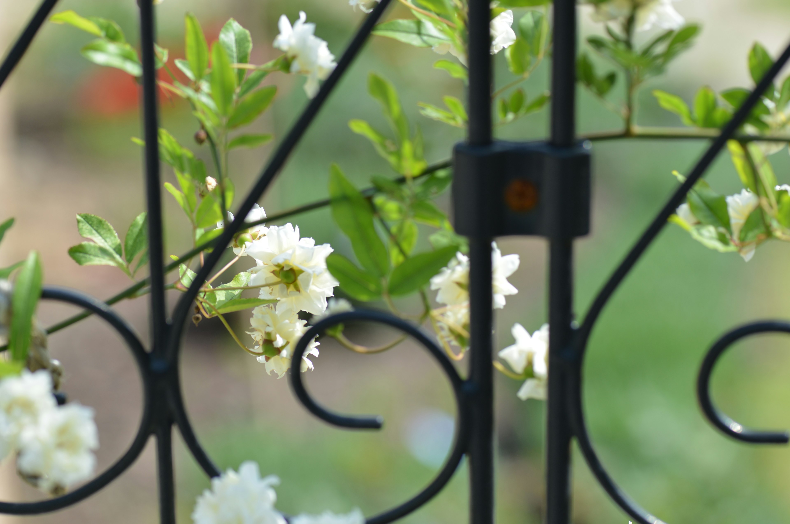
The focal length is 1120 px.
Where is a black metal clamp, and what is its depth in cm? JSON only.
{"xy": [521, 190], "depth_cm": 35.6}
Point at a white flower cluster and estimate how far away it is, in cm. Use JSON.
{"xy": [286, 287], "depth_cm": 40.0}
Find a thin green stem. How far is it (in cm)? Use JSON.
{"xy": [211, 242], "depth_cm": 40.1}
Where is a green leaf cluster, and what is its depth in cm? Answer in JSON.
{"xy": [110, 244], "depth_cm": 40.6}
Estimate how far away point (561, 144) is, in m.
0.352
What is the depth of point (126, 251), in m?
0.405
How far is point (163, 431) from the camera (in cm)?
38.2
